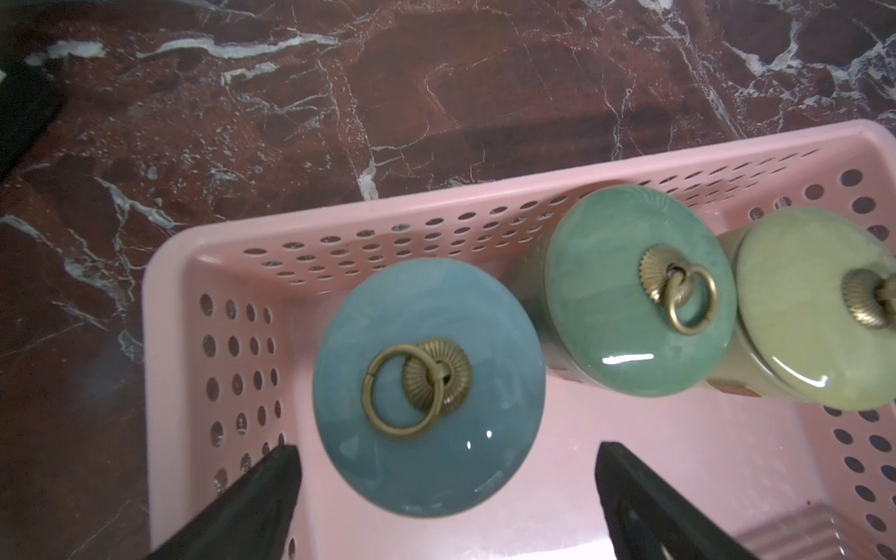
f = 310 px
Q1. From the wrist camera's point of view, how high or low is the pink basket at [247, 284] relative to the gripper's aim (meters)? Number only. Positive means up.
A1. 0.020

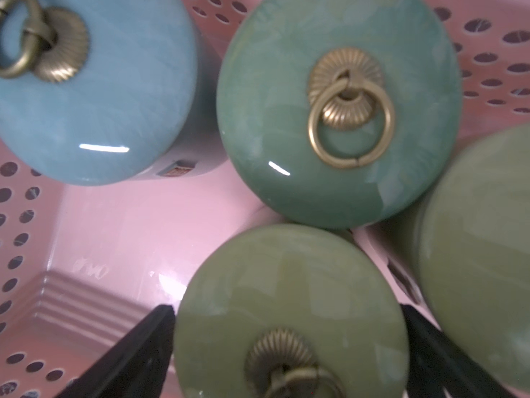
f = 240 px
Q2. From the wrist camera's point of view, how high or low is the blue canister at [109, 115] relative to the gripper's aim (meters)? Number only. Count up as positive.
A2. 0.069

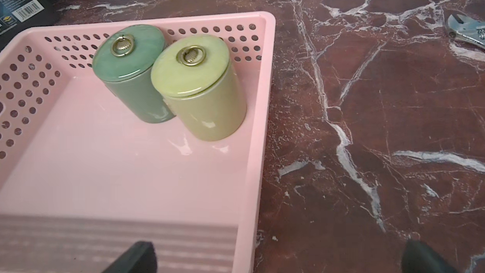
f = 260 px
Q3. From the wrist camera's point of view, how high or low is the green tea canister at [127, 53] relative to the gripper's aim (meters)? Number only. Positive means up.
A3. 0.011

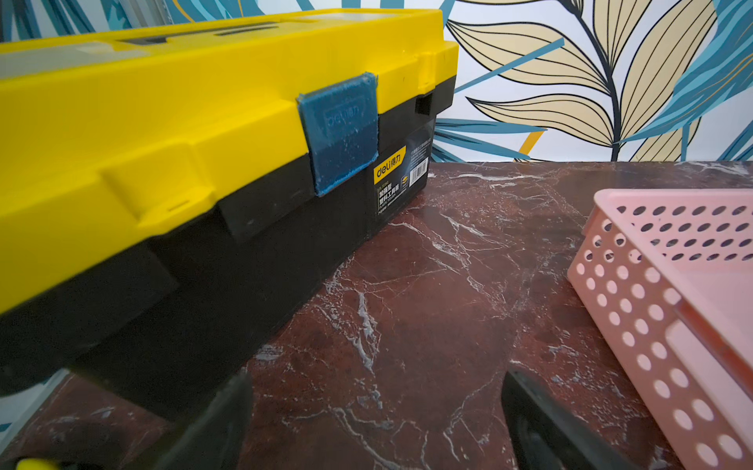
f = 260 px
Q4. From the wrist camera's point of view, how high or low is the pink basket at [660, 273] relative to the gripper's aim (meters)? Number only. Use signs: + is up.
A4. 0.004

